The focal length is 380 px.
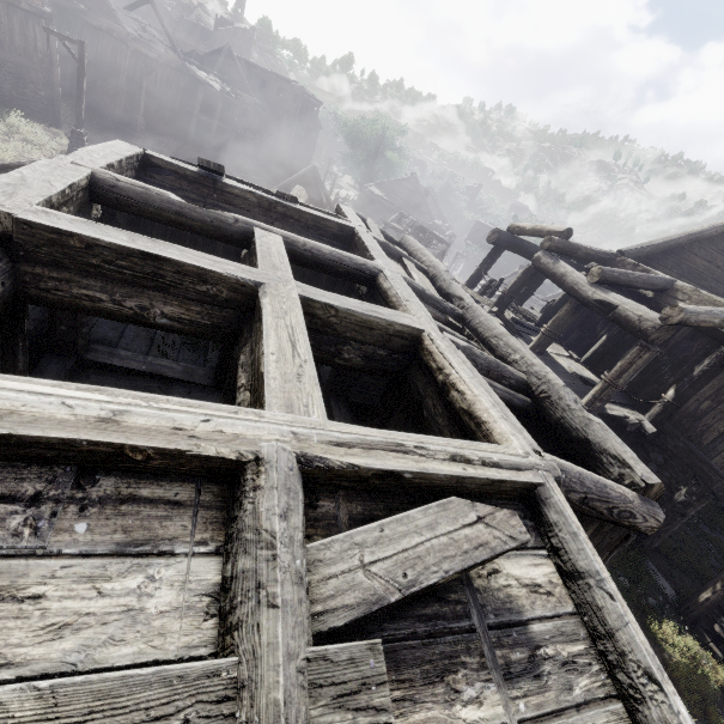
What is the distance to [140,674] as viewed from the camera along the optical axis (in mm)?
1387

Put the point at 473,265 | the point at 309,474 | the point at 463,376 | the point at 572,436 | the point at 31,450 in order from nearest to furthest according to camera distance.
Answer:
the point at 31,450 → the point at 309,474 → the point at 463,376 → the point at 572,436 → the point at 473,265

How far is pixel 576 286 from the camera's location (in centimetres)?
961

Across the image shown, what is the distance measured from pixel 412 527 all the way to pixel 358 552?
0.36 metres

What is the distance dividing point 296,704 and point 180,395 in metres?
6.00

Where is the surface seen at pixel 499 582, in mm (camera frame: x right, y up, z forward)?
(875, -1396, 2425)

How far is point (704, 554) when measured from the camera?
32.8ft

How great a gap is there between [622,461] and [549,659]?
3.10 m

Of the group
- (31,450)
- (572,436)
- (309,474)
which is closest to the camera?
(31,450)

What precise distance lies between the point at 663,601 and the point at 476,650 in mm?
8972

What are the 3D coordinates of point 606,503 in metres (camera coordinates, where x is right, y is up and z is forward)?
(2.46, -1.42, 3.82)

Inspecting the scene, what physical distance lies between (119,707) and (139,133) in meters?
38.1

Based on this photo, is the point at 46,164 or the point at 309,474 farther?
the point at 46,164

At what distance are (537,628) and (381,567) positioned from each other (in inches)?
44.5

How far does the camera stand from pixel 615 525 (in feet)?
13.9

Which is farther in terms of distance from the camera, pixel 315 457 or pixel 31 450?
pixel 315 457

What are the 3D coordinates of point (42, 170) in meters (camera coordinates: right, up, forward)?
(-3.52, 2.11, 4.25)

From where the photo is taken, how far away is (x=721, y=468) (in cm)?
793

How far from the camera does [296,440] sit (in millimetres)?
2293

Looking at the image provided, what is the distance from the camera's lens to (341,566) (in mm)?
1981

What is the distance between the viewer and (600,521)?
4.13 meters

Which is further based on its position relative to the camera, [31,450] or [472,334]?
[472,334]

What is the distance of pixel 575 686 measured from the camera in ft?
7.08
